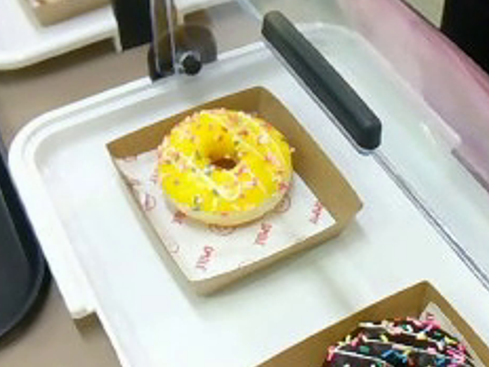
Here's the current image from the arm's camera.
Operator: How about the yellow donut at (224,163), does it exceed 5.8cm across?
Robot: Yes
Operator: How far away does the white display tray at (186,349) sit from the point where this was shot, in cm? Just the number.
Robot: 45.5
Operator: How far does the yellow donut at (224,163) lie from the point of view of this shot, in cm? Just the number.
Robot: 53.4
